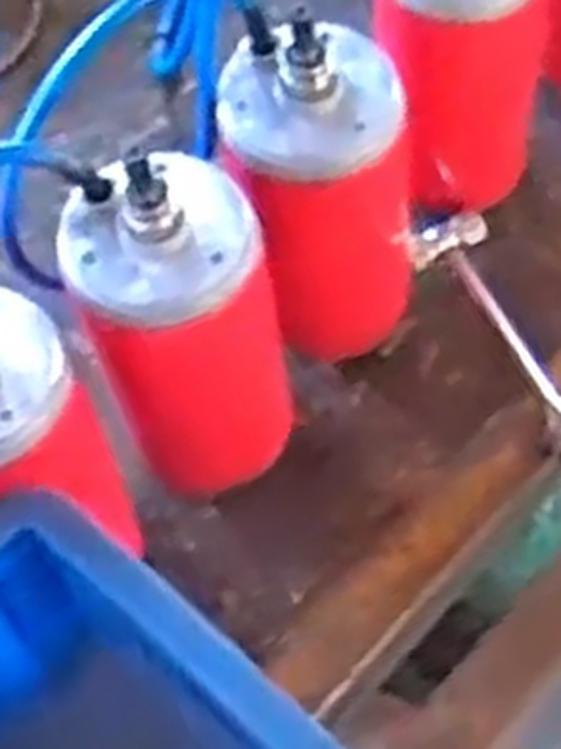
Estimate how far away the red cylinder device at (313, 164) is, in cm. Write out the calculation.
Edges: (304, 10), (317, 360)
Actual span ≈ 15.7 cm
Span in pixels = sqrt((317 - 304)^2 + (360 - 10)^2) = 350 px
Focal length ≈ 1440 px
Distance from the camera = focal length * actual span / span in pixels = 1440 * 15.7 / 350 = 64.6 cm
